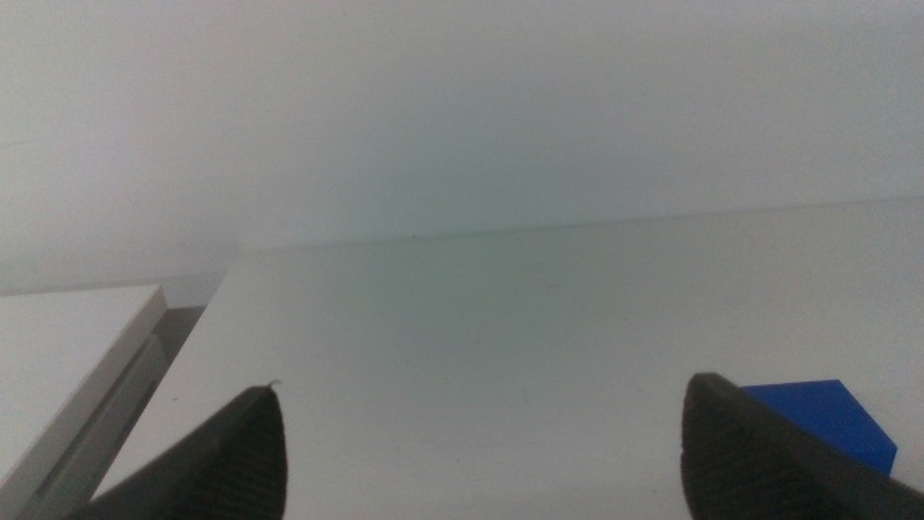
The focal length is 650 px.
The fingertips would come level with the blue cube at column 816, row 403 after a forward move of 16.2 centimeters.
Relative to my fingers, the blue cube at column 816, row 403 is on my right.
